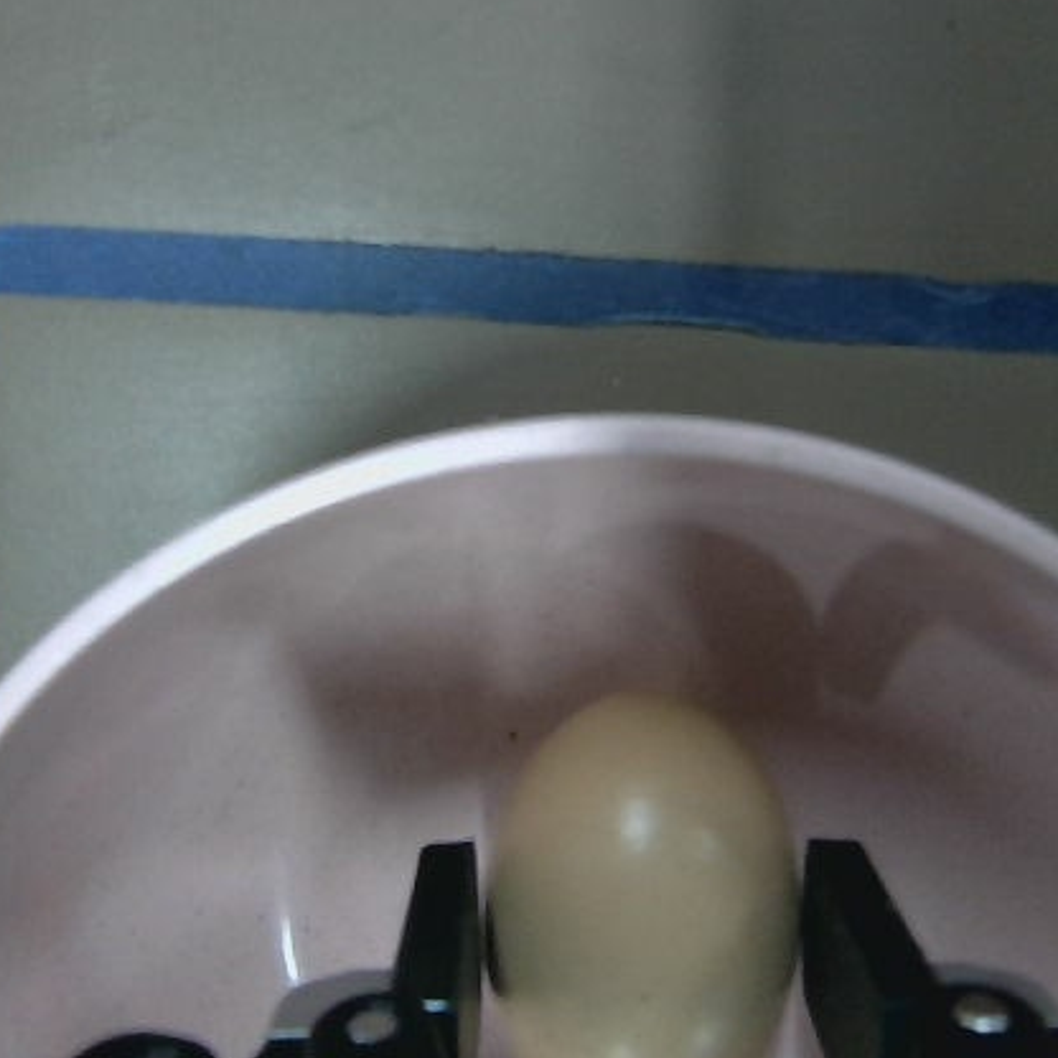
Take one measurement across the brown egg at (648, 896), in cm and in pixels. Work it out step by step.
Physical span ≈ 3.8 cm
Opposite edges: (489, 896), (797, 896)
Span in the image = 797 − 489 = 308 px
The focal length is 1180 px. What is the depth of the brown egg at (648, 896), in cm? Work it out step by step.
Depth = focal length × physical span ÷ span in the image = 1180 × 3.8 ÷ 308 = 14.6 cm
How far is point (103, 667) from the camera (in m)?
0.111
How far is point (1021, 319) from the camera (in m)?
0.167
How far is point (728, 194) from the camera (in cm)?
16.4
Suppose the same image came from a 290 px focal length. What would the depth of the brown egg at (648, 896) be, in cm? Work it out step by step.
Depth = focal length × physical span ÷ span in the image = 290 × 3.8 ÷ 308 = 3.6 cm
